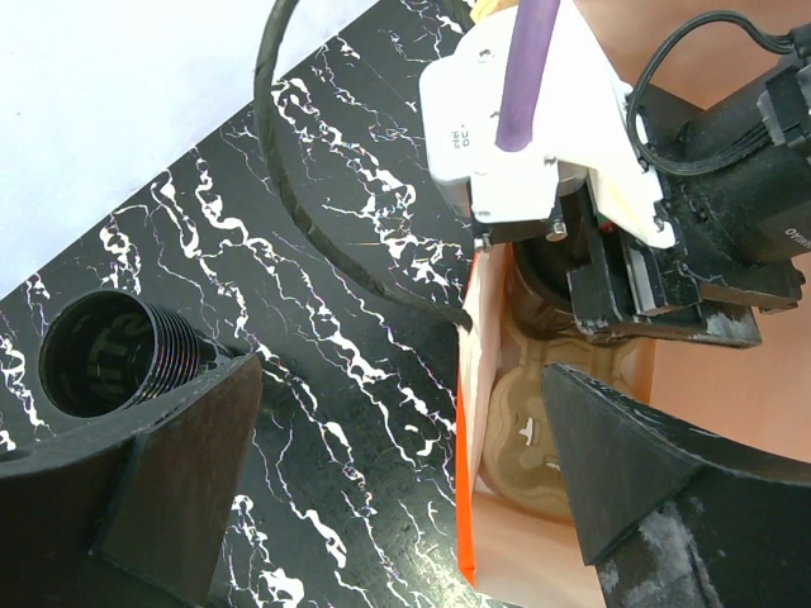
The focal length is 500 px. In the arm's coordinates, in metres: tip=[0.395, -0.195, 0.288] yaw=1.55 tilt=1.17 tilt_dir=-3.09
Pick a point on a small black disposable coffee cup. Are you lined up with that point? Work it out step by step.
Small black disposable coffee cup: pixel (117, 351)
Going straight down, the gripper lands at: (458, 429)
Offset right in the picture: about -0.261 m
Offset up in the picture: about 0.053 m
Picture right, in the arm's axes = (cos(yaw), sin(yaw)) = (cos(1.55), sin(1.55)) = (0.021, 1.000)
Picture up, in the arm's axes = (-sin(yaw), cos(yaw)) = (-1.000, 0.021)
Move = offset right * picture right + offset up * picture up = -0.261 * (0.021, 1.000) + 0.053 * (-1.000, 0.021) = (-0.058, -0.260) m
Goal = tip + move = (0.395, -0.195) + (-0.058, -0.260) = (0.337, -0.455) m
Length of the move = sqrt((-0.058)^2 + (-0.260)^2) = 0.266 m
Lined up (within 0.02 m)? 0.266 >= 0.02, so no
